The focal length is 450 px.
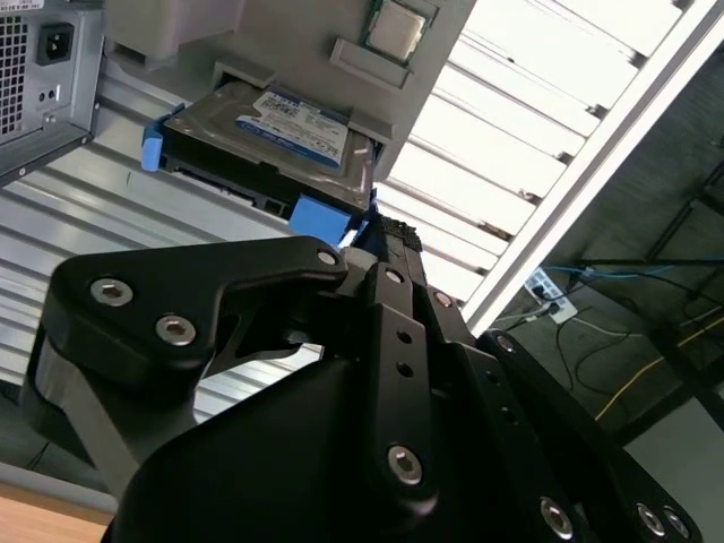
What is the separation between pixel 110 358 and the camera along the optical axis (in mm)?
67

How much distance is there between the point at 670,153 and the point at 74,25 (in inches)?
52.58

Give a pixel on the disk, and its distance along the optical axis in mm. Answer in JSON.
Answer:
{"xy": [272, 136], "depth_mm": 238}

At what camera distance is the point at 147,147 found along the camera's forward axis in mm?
195

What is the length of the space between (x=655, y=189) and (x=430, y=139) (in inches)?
45.42

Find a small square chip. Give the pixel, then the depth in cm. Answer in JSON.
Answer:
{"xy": [397, 28], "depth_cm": 29.6}

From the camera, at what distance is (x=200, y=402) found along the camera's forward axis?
52.2 cm

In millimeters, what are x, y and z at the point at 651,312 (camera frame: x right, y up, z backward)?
(915, -136, -1398)

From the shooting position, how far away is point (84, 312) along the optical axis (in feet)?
0.221

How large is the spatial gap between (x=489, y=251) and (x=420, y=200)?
8.2cm

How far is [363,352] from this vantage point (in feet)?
0.301

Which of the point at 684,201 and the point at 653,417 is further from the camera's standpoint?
the point at 653,417

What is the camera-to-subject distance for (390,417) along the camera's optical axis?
70 mm

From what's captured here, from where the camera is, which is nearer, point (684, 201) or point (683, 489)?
point (684, 201)

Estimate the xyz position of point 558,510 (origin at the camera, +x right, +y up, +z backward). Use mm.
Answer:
(29, -36, -66)

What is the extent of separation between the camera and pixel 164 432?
0.067 meters

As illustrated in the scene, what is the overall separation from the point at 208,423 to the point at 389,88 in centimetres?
29.7

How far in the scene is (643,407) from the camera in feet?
5.443

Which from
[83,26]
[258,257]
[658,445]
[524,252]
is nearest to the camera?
[258,257]
